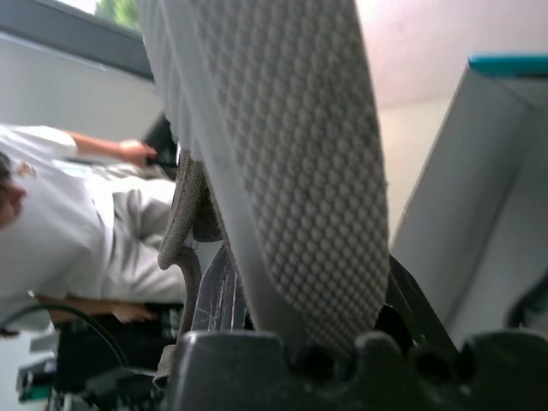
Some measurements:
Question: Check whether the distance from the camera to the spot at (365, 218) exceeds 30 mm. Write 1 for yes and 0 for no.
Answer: 1

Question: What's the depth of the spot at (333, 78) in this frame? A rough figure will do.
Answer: approximately 64 mm

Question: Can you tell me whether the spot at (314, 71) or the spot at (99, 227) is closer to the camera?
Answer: the spot at (314, 71)

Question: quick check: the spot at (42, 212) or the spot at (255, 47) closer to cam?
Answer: the spot at (255, 47)

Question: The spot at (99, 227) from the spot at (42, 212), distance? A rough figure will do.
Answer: approximately 140 mm

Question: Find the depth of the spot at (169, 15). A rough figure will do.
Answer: approximately 60 mm

